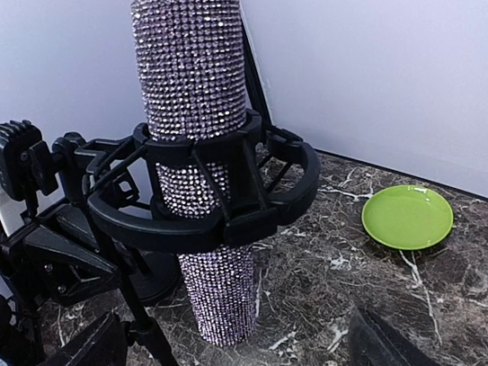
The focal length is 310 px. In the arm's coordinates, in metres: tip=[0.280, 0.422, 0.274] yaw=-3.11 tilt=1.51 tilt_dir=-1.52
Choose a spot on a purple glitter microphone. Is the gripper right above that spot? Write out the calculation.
Purple glitter microphone: at (187, 29)
Going straight down, the gripper lands: below the picture
Offset right in the picture ≈ 0.007 m
Offset up in the picture ≈ 0.048 m
Picture right, in the arm's axes = (cos(yaw), sin(yaw)) = (cos(-3.11), sin(-3.11)) = (-1.000, -0.032)
Picture up, in the arm's axes = (-sin(yaw), cos(yaw)) = (0.032, -1.000)
Move = offset right * picture right + offset up * picture up = 0.007 * (-1.000, -0.032) + 0.048 * (0.032, -1.000) = (-0.005, -0.048) m
Target = tip + move = (0.280, 0.422) + (-0.005, -0.048) = (0.275, 0.374) m
Distance to move = sqrt((-0.005)^2 + (-0.048)^2) = 0.048 m
Lined up (within 0.02 m)? 0.048 >= 0.02, so no
